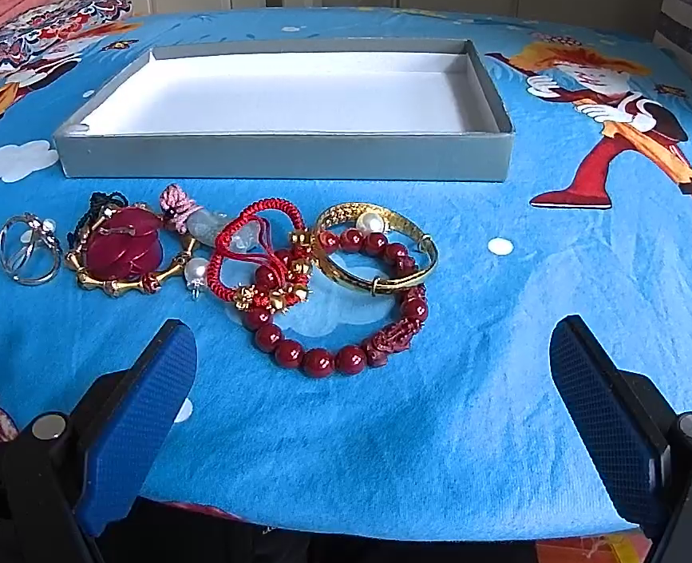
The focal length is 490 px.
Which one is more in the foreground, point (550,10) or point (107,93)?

Point (107,93)

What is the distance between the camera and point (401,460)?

Approx. 16.2cm

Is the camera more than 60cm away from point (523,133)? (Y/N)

N

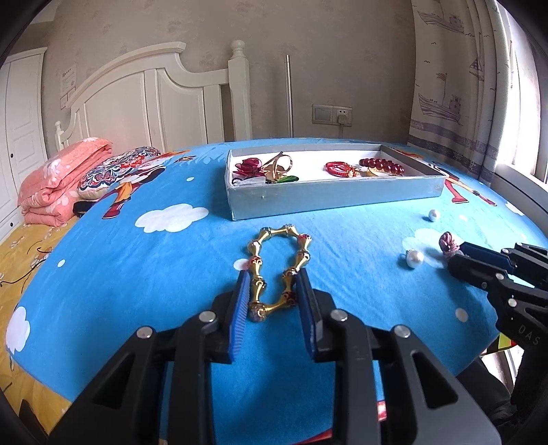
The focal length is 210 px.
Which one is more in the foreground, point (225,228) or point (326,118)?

Point (225,228)

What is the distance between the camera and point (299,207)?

Approx. 20.2cm

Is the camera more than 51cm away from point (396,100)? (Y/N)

Y

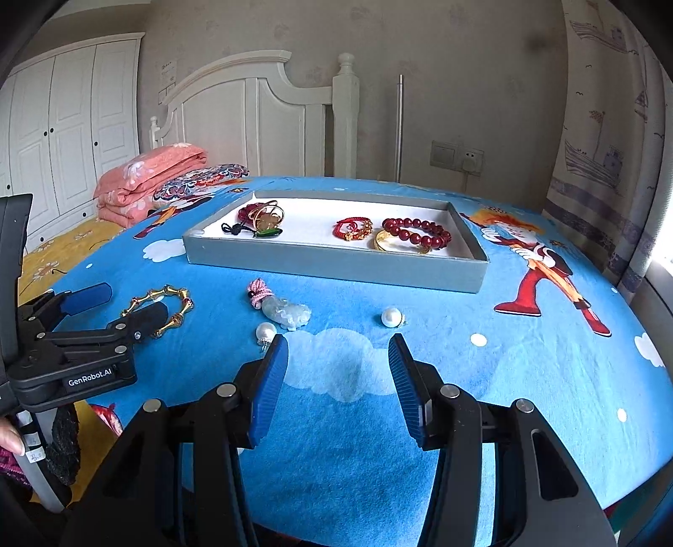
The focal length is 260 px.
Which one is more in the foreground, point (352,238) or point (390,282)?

Point (390,282)

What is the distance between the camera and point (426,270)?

Approx. 20.1cm

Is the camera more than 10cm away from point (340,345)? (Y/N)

Y

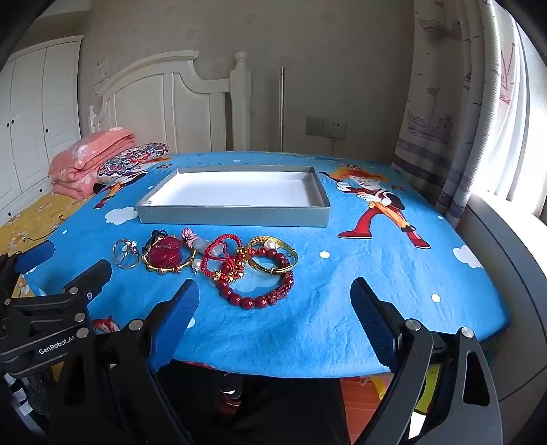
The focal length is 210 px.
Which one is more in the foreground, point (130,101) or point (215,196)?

Point (215,196)

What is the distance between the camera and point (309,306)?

Approx. 18.4cm

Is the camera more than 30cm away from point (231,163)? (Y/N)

Y

